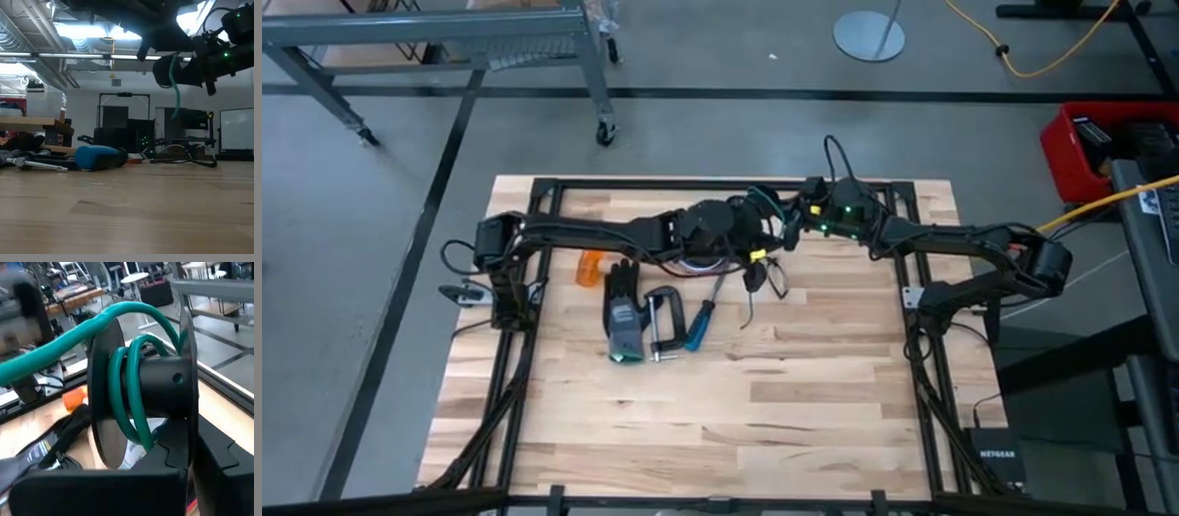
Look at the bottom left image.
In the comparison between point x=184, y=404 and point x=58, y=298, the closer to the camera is point x=184, y=404.
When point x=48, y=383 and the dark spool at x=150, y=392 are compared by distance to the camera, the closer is the dark spool at x=150, y=392.
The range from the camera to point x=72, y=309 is 2.0 m.
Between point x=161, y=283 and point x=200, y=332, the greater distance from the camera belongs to point x=161, y=283.
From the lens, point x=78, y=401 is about 0.5 m away.
